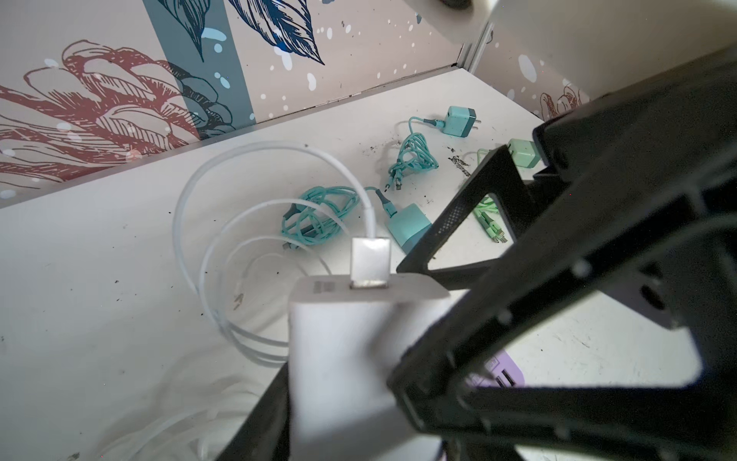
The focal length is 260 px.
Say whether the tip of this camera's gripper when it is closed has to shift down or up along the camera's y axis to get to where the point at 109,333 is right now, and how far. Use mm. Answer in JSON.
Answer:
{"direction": "down", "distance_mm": 36}

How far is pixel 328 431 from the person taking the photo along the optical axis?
7.3cm

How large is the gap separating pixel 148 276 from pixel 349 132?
0.319m

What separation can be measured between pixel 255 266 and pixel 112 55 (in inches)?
10.75

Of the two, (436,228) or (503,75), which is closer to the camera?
(436,228)

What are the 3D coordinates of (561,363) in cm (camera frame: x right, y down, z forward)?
(20.1, 13.5, 26.8)

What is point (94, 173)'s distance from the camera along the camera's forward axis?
0.329 metres

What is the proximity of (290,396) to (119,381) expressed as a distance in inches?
9.04

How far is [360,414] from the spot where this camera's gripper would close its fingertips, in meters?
0.022

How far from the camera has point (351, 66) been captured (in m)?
0.495

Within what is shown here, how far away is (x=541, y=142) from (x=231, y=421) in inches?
10.68

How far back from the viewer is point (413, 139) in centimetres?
38.5

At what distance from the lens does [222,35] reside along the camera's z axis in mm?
340

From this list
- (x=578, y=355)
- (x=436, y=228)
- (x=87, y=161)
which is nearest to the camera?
(x=436, y=228)

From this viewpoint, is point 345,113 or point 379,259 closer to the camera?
point 379,259

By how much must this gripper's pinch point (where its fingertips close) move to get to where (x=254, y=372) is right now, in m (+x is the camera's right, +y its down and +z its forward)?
(-0.097, 0.068, 0.127)

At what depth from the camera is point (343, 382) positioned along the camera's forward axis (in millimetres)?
72

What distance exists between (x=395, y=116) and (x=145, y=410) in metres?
0.482

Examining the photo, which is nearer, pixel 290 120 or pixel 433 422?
pixel 433 422

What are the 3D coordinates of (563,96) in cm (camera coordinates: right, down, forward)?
(43.6, -26.7, 57.3)

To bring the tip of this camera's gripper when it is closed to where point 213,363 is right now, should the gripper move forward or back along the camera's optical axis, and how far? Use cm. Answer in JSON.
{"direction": "forward", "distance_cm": 12.7}

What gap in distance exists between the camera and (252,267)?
27.4cm

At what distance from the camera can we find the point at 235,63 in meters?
0.369

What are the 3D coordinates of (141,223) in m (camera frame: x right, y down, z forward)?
(-0.247, -0.002, 0.283)

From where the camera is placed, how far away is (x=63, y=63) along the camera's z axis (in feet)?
0.875

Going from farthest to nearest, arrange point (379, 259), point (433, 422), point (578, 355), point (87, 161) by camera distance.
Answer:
point (87, 161) → point (578, 355) → point (379, 259) → point (433, 422)

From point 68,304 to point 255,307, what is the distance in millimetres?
159
